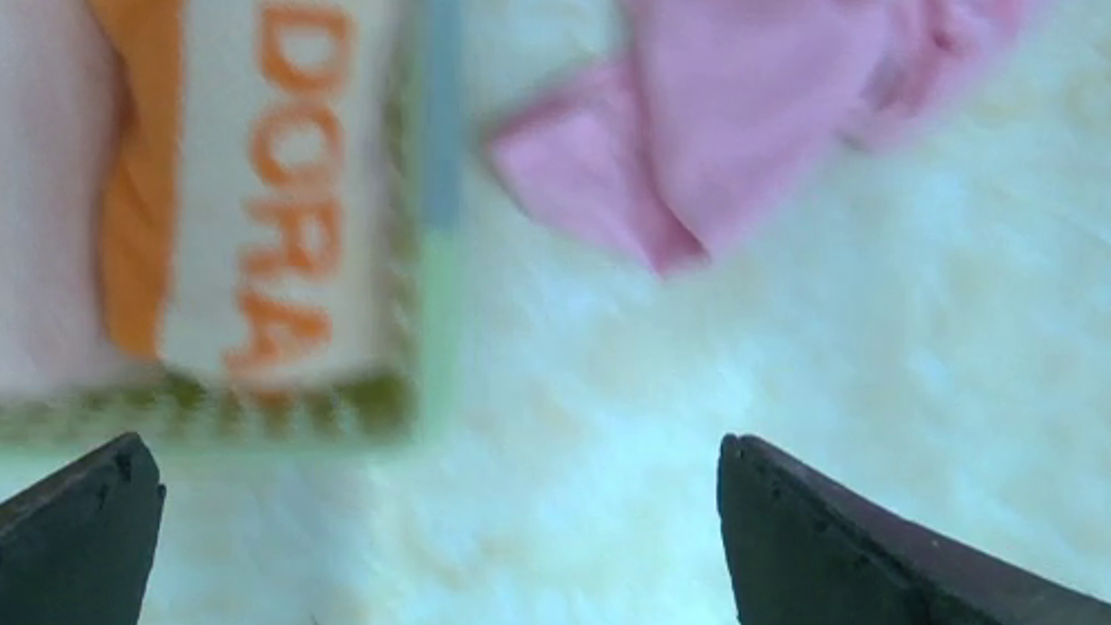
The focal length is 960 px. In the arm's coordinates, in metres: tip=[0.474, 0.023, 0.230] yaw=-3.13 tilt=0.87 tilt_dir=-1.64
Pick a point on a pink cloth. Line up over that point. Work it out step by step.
Pink cloth: pixel (783, 60)
Where the gripper would land: (394, 397)
Gap right in the image ≈ 0.129 m
Gap up in the image ≈ 0.110 m
Image right, in the arm's axes = (cos(yaw), sin(yaw)) = (cos(-3.13), sin(-3.13)) = (-1.000, -0.012)
Image up, in the arm's axes = (-sin(yaw), cos(yaw)) = (0.012, -1.000)
Move = gap right · image right + gap up · image up = 0.129 · (-1.000, -0.012) + 0.110 · (0.012, -1.000) = (-0.128, -0.112) m
New position = tip + move = (0.474, 0.023) + (-0.128, -0.112) = (0.346, -0.089) m
Distance to move = √((-0.128)² + (-0.112)²) = 0.170 m
Already lined up (within 0.02 m)? 0.170 ≥ 0.02, so no
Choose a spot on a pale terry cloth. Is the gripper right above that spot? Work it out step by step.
Pale terry cloth: pixel (1, 80)
Where the gripper would land: (394, 397)
Gap right in the image ≈ -0.109 m
Gap up in the image ≈ 0.088 m
Image right, in the arm's axes = (cos(yaw), sin(yaw)) = (cos(-3.13), sin(-3.13)) = (-1.000, -0.012)
Image up, in the arm's axes = (-sin(yaw), cos(yaw)) = (0.012, -1.000)
Move = gap right · image right + gap up · image up = -0.109 · (-1.000, -0.012) + 0.088 · (0.012, -1.000) = (0.110, -0.087) m
New position = tip + move = (0.474, 0.023) + (0.110, -0.087) = (0.584, -0.064) m
Distance to move = √(0.110² + (-0.087)²) = 0.140 m
Lined up (within 0.02 m)? 0.140 ≥ 0.02, so no
